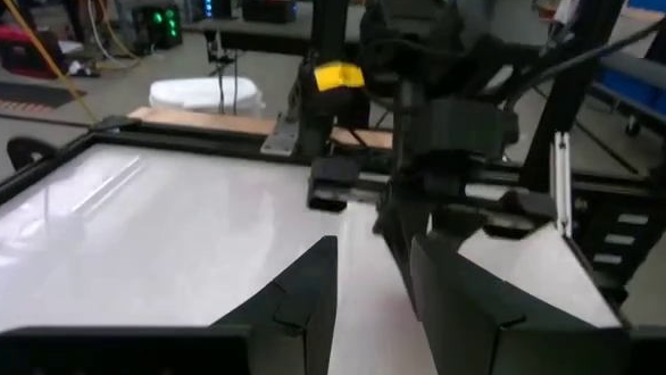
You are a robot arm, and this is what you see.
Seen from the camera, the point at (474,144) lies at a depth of 0.219 meters.
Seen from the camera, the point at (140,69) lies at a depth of 3.753 meters.
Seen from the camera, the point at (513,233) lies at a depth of 0.296 meters.
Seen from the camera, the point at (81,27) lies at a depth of 3.806 meters.
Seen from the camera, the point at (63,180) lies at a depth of 0.523 meters.
